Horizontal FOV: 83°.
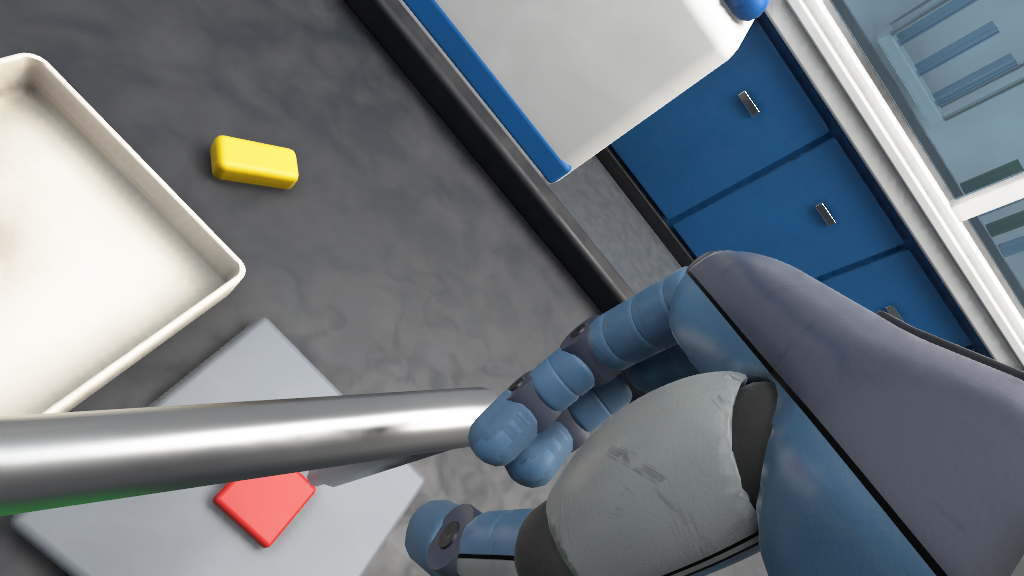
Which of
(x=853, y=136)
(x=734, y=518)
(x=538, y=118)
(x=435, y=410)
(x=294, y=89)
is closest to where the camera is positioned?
(x=734, y=518)

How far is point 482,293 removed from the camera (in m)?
0.563

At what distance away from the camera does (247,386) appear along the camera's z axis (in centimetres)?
37.1

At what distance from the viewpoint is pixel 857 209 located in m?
2.166

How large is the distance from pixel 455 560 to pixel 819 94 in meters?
2.248

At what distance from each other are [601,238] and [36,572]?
6.987 ft

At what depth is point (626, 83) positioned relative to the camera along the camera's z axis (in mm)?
1594

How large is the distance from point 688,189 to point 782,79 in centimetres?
54.3

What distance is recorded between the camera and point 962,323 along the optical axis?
2.260 m

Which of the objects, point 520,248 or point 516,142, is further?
point 516,142

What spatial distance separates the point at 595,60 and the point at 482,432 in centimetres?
161.5

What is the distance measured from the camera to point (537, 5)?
1579mm

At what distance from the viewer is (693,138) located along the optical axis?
2281mm

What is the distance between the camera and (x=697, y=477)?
7.4cm

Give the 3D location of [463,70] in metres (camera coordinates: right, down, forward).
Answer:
(-0.150, -0.673, 1.783)

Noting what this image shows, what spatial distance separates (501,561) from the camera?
0.099 meters

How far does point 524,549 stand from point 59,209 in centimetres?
39.1

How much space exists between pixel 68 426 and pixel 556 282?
1.782ft

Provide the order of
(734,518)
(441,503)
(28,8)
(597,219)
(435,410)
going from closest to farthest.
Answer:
(734,518) < (441,503) < (435,410) < (28,8) < (597,219)

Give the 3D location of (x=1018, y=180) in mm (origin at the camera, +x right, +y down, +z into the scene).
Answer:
(1646, -349, 1872)

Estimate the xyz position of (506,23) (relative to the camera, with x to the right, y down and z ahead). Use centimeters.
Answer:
(-1.6, -75.5, 164.5)

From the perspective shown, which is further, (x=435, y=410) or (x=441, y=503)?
(x=435, y=410)

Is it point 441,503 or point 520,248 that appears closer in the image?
point 441,503
